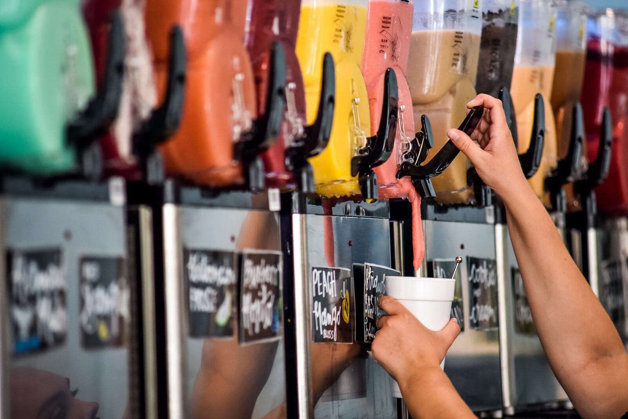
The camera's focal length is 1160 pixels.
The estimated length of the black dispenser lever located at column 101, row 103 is 15.6 centimeters.
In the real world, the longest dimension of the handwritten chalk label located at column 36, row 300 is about 9.7 centimeters.
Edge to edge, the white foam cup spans 8.0 centimeters.
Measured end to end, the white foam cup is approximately 15.0 centimeters.
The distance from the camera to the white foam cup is 142.0 centimeters.
